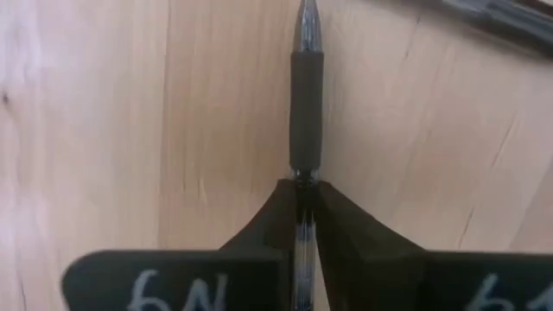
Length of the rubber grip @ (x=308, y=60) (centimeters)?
3.4 cm

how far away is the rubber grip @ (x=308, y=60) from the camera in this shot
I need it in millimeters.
78 mm

